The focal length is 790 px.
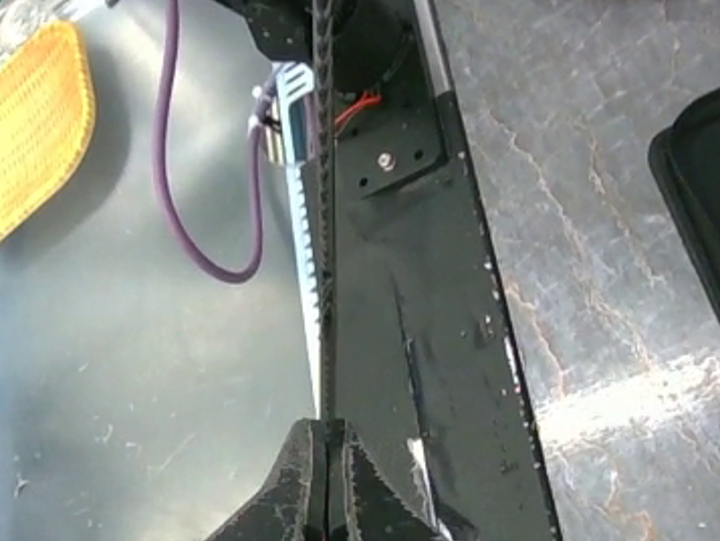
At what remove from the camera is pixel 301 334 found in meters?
0.50

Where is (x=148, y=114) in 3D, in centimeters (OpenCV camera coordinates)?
(-18.0, -13.2, 67.9)

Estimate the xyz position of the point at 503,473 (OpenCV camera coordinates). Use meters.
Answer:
(0.073, 0.104, 0.399)

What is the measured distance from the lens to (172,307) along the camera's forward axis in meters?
0.58

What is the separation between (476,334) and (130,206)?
1.128ft

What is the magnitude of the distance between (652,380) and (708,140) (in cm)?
11.8

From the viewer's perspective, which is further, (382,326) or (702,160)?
(382,326)

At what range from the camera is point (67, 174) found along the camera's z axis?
680 mm

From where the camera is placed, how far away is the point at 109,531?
1.760 ft

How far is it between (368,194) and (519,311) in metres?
0.13

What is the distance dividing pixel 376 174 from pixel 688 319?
211mm

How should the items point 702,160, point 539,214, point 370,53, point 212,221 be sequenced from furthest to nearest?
point 212,221 > point 370,53 > point 539,214 > point 702,160

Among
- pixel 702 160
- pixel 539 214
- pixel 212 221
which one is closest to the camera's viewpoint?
pixel 702 160

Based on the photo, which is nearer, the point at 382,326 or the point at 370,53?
the point at 382,326

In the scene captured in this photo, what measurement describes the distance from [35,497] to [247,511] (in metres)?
0.57

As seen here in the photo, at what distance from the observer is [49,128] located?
72.0cm

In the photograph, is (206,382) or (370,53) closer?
(370,53)

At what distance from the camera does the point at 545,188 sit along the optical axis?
44.4 centimetres

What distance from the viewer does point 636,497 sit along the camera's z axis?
0.36 metres

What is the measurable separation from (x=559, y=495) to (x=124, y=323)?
366mm

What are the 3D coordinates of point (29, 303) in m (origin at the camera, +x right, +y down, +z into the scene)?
(-0.292, 0.030, 0.689)

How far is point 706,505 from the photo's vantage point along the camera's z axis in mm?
343

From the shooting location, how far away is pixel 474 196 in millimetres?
468
